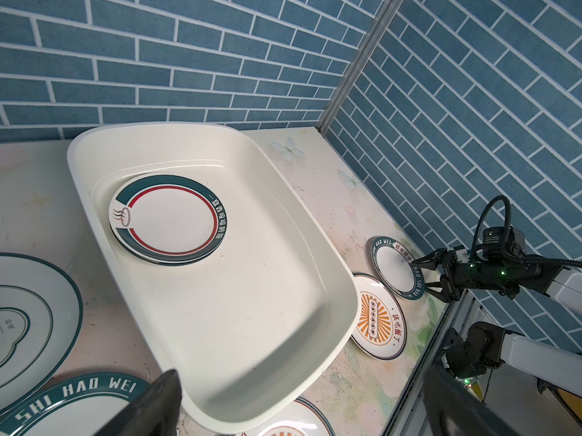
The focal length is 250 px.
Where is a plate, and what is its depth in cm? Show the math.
Pixel: (19, 300)
Edges: (19, 254), (19, 401)
Apparent size = 401 − 254 = 147 px
True size ≈ 16.2 cm
Depth = focal length × true size / apparent size = 250 × 16.2 / 147 = 27.6 cm
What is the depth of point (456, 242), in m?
0.79
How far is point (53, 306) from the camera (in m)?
0.31
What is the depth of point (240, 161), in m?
0.55
